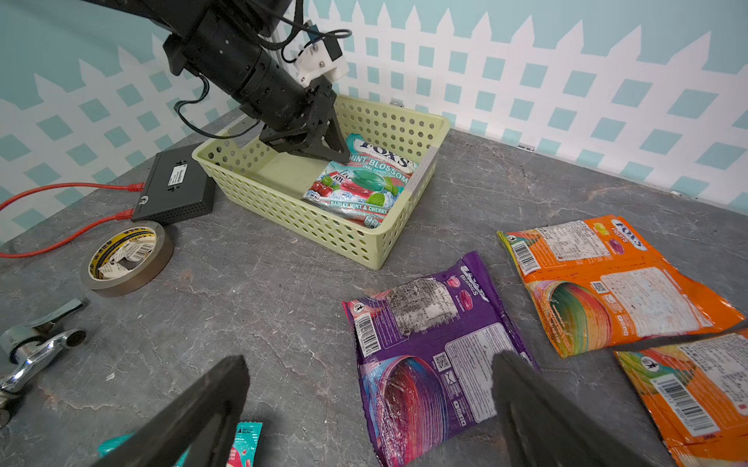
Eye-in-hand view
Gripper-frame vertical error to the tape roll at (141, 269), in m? 0.102 down
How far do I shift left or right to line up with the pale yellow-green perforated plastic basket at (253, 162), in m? 0.193 to the left
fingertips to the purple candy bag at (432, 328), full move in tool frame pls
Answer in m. 0.060 to the right; 0.104 down; 0.120 forward
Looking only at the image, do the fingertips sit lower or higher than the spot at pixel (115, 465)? higher
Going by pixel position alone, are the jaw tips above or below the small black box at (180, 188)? below
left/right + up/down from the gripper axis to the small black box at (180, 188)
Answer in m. 0.294 to the left; 0.045 down
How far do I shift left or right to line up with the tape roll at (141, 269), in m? 0.283 to the left
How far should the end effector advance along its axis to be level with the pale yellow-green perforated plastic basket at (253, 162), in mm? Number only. 366
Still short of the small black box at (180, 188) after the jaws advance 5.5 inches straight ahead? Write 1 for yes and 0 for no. 1
